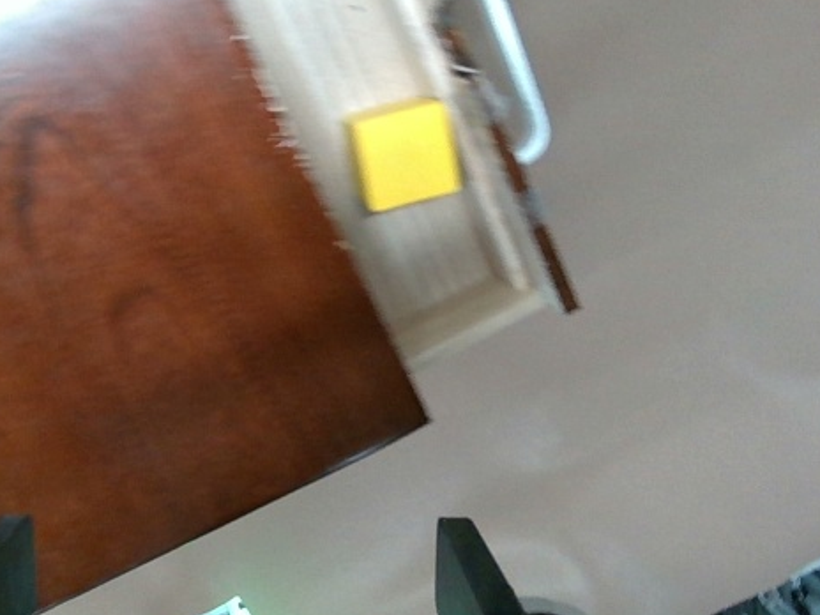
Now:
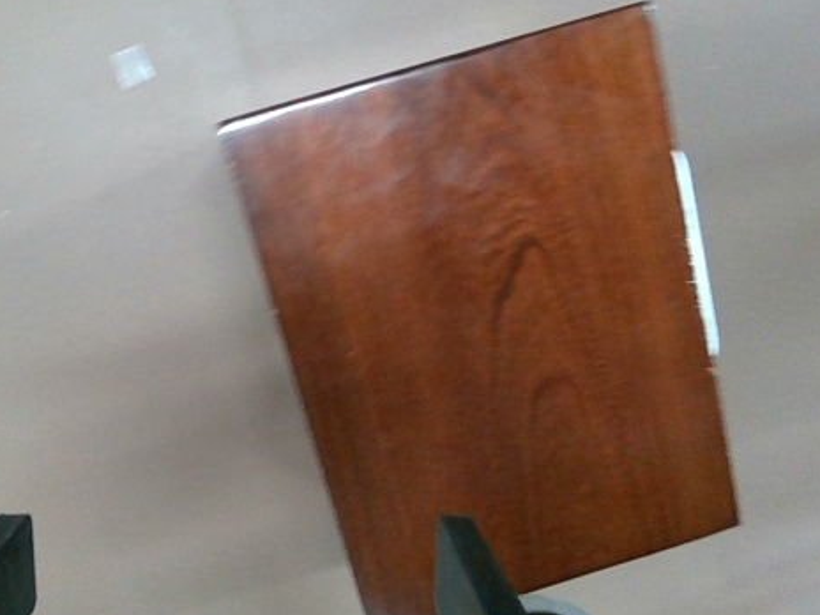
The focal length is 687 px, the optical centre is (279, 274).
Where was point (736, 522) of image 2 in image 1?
[425, 421]
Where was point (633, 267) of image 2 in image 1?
[191, 130]
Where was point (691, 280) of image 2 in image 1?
[279, 131]
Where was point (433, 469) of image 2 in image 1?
[14, 428]
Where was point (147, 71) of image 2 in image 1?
out of view
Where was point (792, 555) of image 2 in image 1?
[630, 403]
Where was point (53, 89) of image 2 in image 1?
out of view
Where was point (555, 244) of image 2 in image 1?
[71, 120]
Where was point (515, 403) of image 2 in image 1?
[89, 333]
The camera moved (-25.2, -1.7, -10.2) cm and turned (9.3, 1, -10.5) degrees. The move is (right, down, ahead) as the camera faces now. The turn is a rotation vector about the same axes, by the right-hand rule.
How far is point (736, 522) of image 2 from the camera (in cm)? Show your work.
Match in image 1: (425, 421)
Lens distortion: small
Without the rotation = (425, 421) rotated by (-9.3, -1, 10.5) degrees = (379, 566)
Disparity in x = 379 - 736 = -357 px
Pixels from centre = 379 - 279 = 100 px
Depth = (focal length * move right - pixels from centre * move ahead) / disparity = (687 * (-25.2) - 100 * (-10.2)) / (-357) = (-17312.4 - (-1020)) / (-357) = -16292.4 / (-357) = 45.6 cm
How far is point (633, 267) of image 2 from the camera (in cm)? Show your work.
Match in image 1: (191, 130)
Lens distortion: small
Without the rotation = (191, 130) rotated by (-9.3, -1, 10.5) degrees = (198, 228)
Disparity in x = 198 - 633 = -435 px
Pixels from centre = 198 - 279 = -81 px
Depth = (focal length * move right - pixels from centre * move ahead) / disparity = (687 * (-25.2) - (-81) * (-10.2)) / (-435) = (-17312.4 - 826.2) / (-435) = -18138.6 / (-435) = 41.7 cm
